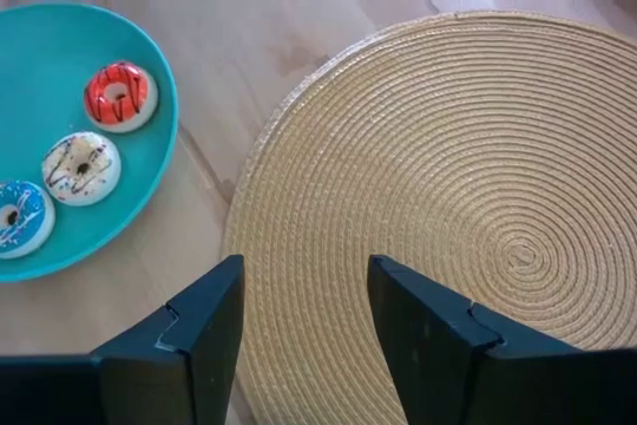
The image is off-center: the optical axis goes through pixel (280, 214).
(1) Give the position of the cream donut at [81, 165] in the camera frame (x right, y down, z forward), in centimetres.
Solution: -12.3, -2.9, 24.0
